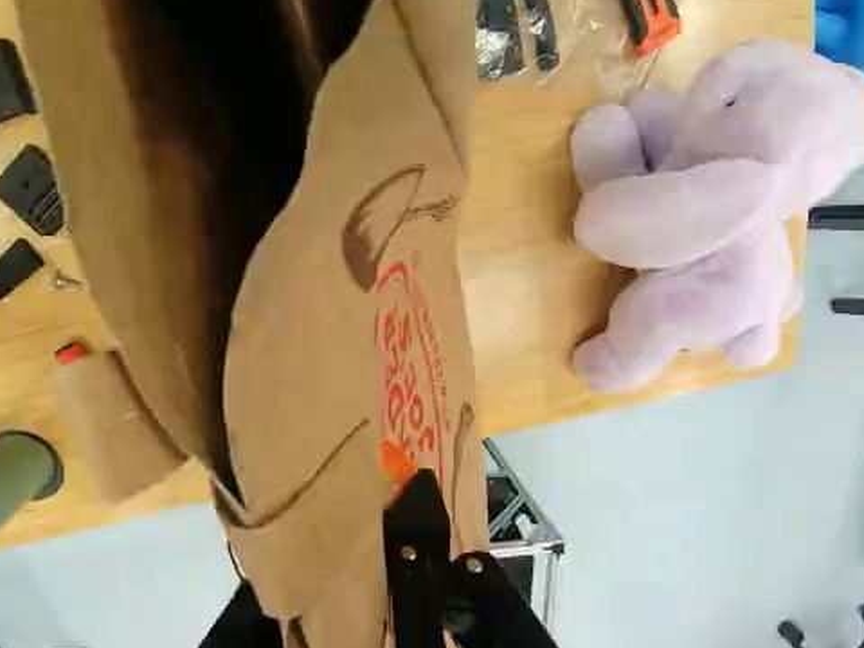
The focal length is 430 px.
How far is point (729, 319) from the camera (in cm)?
37.5
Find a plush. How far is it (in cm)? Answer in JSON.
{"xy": [702, 204], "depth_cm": 30.4}
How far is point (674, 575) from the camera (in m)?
1.53
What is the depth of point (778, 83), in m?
0.27
